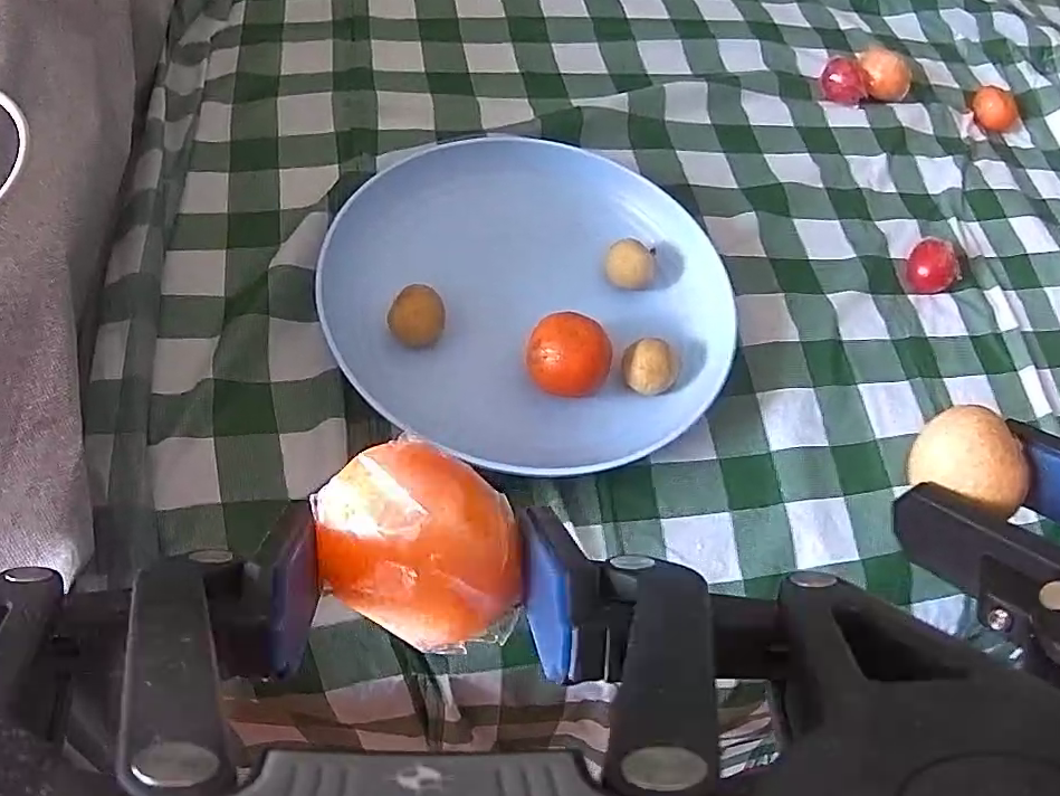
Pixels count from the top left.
Query: To slide the red fruit at x=929, y=268 to the nearest side edge of the photo, which way should it move, left or right?
Result: Right.
Query: A box must be placed so both the orange fruit at x=570, y=349 and the red fruit at x=929, y=268 are to its left in the image. Which one should it sit just beside, the red fruit at x=929, y=268 or the orange fruit at x=570, y=349?
Result: The red fruit.
